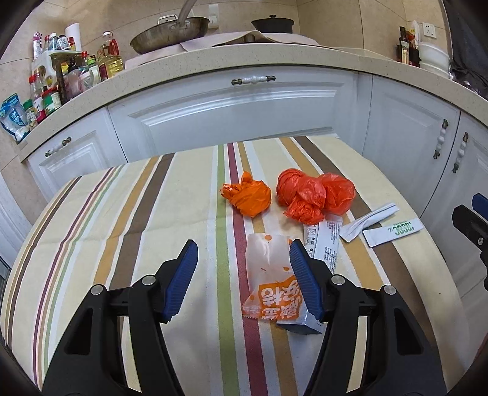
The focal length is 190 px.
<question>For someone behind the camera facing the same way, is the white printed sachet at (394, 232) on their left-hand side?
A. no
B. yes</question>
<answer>A</answer>
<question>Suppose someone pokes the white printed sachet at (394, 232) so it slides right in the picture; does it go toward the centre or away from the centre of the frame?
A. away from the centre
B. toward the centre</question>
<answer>A</answer>
